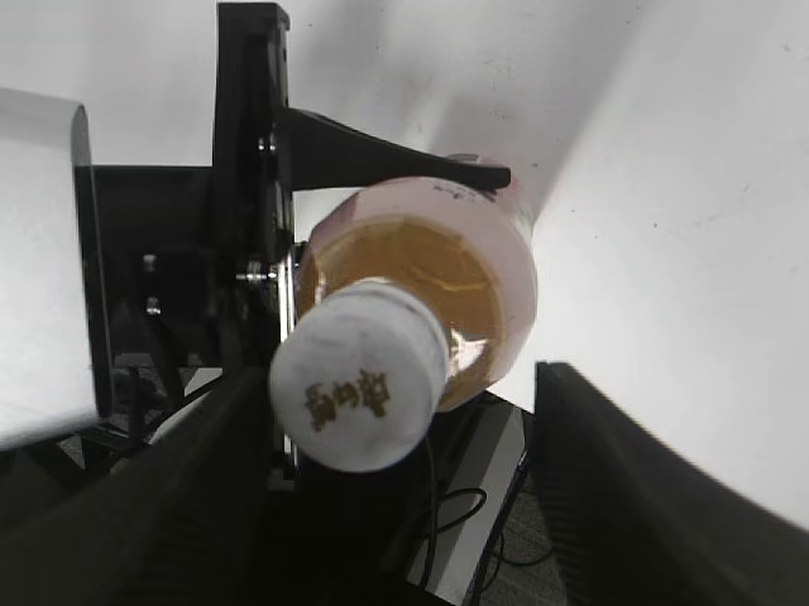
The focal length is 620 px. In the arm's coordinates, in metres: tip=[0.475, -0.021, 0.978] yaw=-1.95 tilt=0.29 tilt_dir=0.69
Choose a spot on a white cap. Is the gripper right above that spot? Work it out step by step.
White cap: at (360, 392)
Going straight down, the gripper lands at: (401, 409)
Gap right in the picture ≈ -0.003 m
Gap up in the picture ≈ 0.012 m
Picture right, in the arm's axes = (cos(yaw), sin(yaw)) = (cos(-1.95), sin(-1.95)) = (-0.370, -0.929)
Picture up, in the arm's axes = (-sin(yaw), cos(yaw)) = (0.929, -0.370)
Move = gap right × picture right + gap up × picture up = -0.003 × (-0.370, -0.929) + 0.012 × (0.929, -0.370) = (0.012, -0.002) m
Target = tip + move = (0.475, -0.021) + (0.012, -0.002) = (0.487, -0.023) m
Distance to move = √(0.012² + (-0.002)²) = 0.012 m
Lined up (within 0.02 m)? 0.012 < 0.02, so yes
